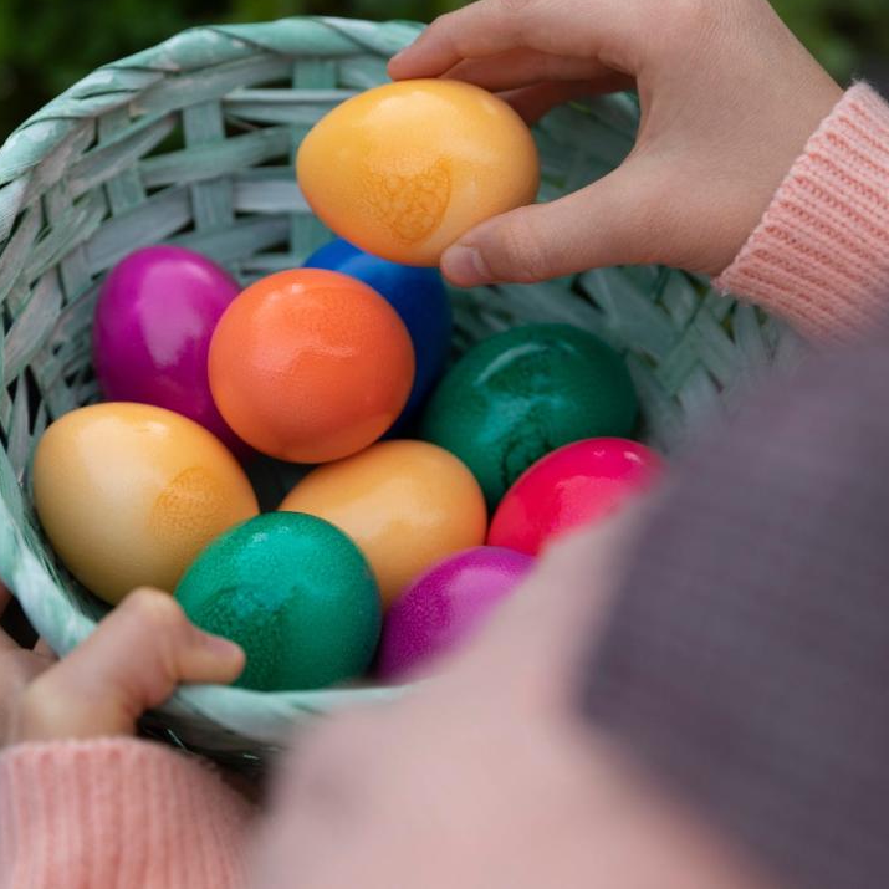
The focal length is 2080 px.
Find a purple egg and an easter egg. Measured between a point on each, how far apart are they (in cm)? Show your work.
Purple egg: at (163, 333), depth ≈ 53.7 cm
Easter egg: at (417, 167), depth ≈ 50.6 cm
Gap in the image plane ≈ 7.5 cm
Depth gap = 53.7 - 50.6 = 3.1 cm
Distance = √(gap in the image plane² + depth gap²) = √(7.5² + 3.1²) = 8.1 cm
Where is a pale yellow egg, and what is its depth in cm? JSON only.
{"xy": [133, 494], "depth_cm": 49.6}
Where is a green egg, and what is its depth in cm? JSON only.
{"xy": [529, 400], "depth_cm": 53.6}
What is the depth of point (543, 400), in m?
0.533
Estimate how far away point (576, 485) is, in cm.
50.0
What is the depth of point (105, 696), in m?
0.415
